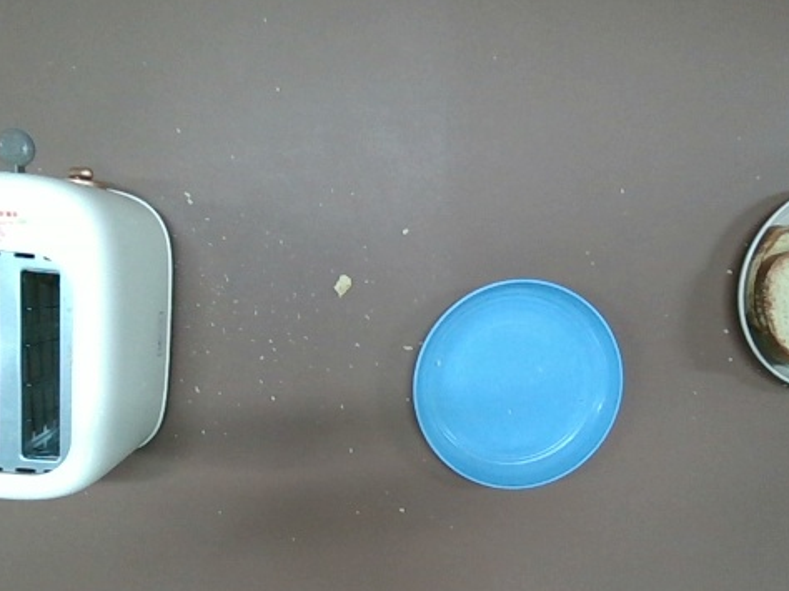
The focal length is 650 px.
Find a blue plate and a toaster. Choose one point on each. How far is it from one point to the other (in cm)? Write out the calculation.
Blue plate: pixel (516, 385), depth ≈ 61.8 cm
Toaster: pixel (32, 347), depth ≈ 44.4 cm
Difference across the image ≈ 37.0 cm
Depth difference = 61.8 - 44.4 = 17.4 cm
Straight-line distance = √(difference across the image² + depth difference²) = √(37.0² + 17.4²) = 40.9 cm
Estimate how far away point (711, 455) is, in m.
0.65
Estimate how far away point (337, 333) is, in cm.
60.2
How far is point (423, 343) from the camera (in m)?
0.59
